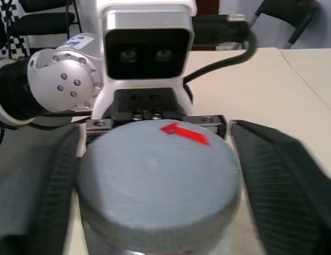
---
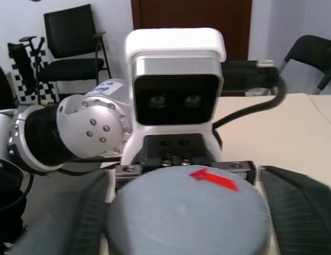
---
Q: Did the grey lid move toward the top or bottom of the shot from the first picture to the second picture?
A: bottom
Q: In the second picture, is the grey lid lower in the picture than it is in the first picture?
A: yes
